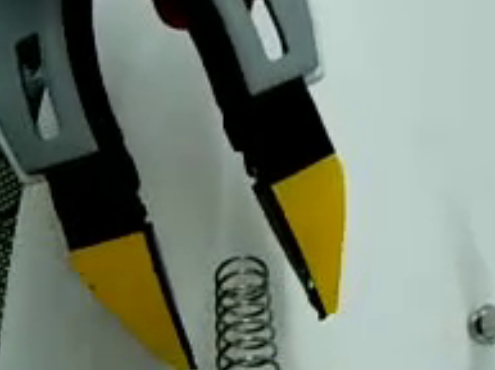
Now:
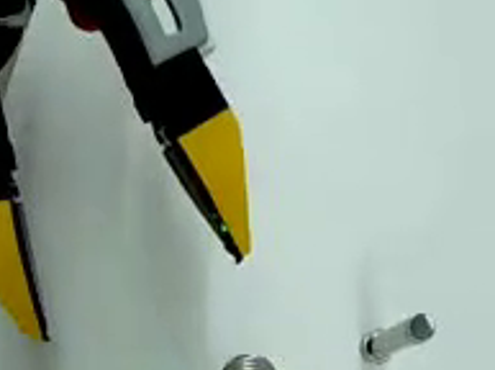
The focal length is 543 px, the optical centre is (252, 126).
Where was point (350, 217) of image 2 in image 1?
[443, 184]
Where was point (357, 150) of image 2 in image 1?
[443, 112]
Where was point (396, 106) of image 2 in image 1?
[477, 66]
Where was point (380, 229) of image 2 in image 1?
[476, 197]
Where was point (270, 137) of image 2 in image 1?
[349, 102]
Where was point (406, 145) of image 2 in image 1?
[493, 106]
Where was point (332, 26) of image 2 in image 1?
out of view
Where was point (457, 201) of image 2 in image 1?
out of view
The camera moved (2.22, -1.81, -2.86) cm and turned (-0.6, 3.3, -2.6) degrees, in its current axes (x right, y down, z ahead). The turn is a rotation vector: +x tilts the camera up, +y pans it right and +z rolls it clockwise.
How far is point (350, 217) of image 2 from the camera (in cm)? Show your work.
Same point in image 1: (443, 184)
Lens distortion: too large to triangulate
Estimated depth ≈ 26.7 cm
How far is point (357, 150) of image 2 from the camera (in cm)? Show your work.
Same point in image 1: (443, 112)
Lens distortion: too large to triangulate
Estimated depth ≈ 28.6 cm
